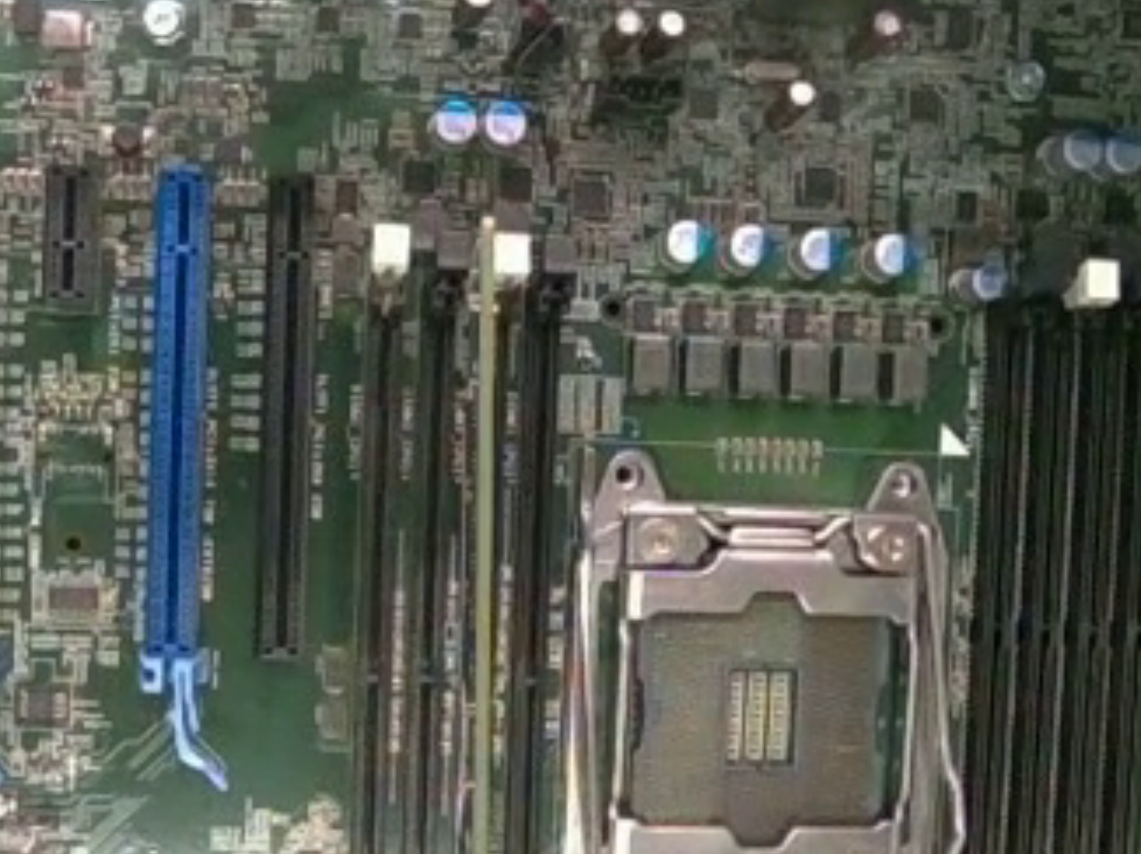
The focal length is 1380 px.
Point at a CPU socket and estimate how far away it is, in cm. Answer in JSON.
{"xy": [757, 645], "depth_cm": 27.5}
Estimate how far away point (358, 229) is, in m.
0.267
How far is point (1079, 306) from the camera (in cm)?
26.5
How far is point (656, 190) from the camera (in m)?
0.272
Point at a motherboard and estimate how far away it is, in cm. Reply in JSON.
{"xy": [253, 470], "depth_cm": 26.7}
